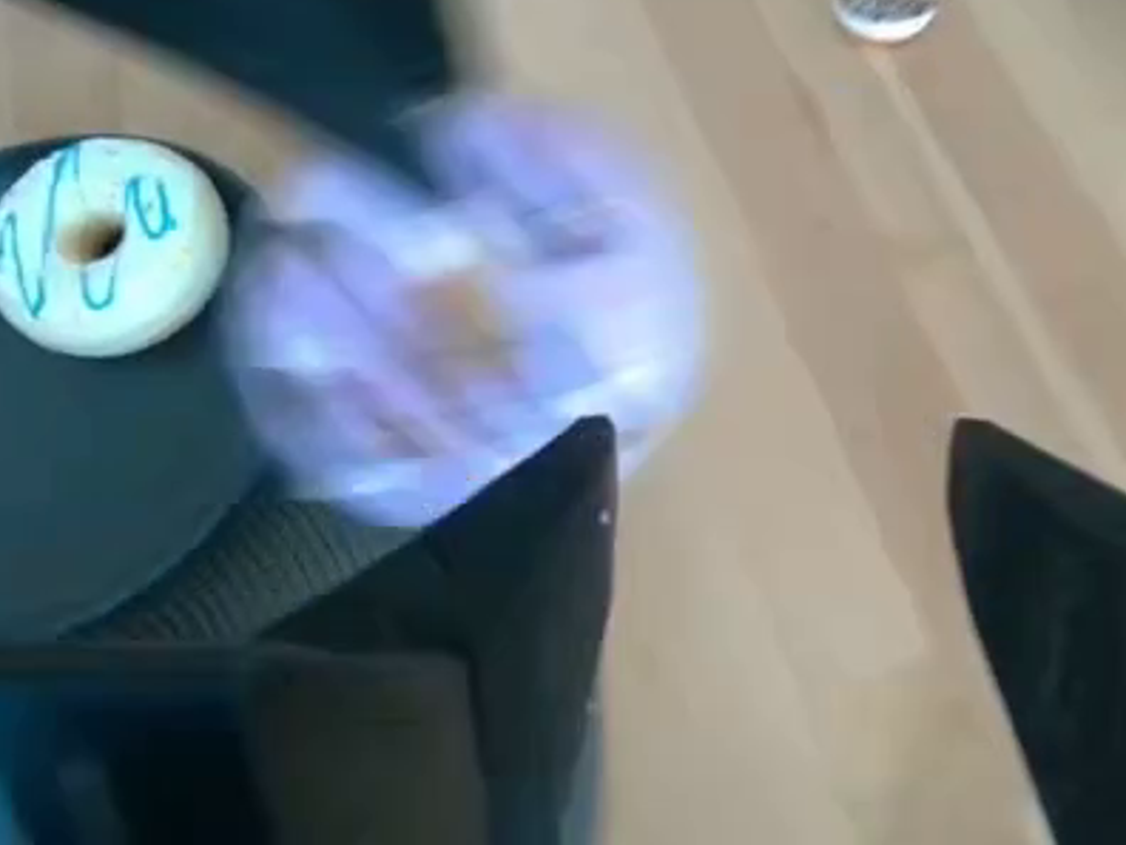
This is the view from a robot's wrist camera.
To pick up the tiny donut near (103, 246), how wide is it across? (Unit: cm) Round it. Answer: ~8cm
